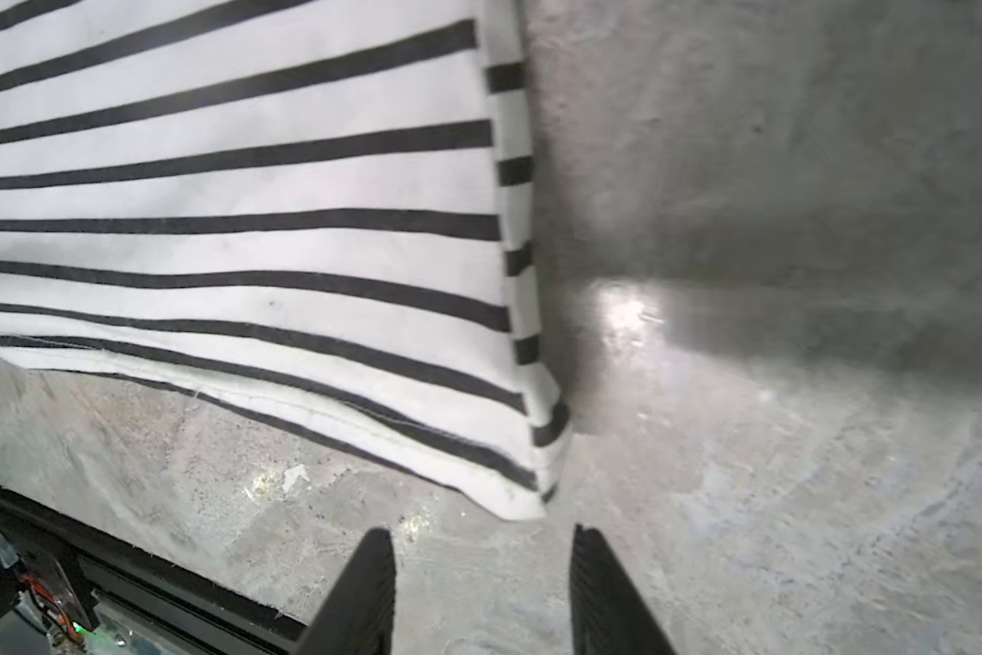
how far ahead of the gripper tips is the cloth at <151, 9> along its axis
(in cm) Round it.

roughly 11 cm

Looking at the wrist camera feed, what's the up/down separation between the cloth at <151, 9> and the gripper's pointing line (cm)? Round it.

up: 8 cm

For the next grasp on the cloth at <151, 9>, shift left or shift right?

left

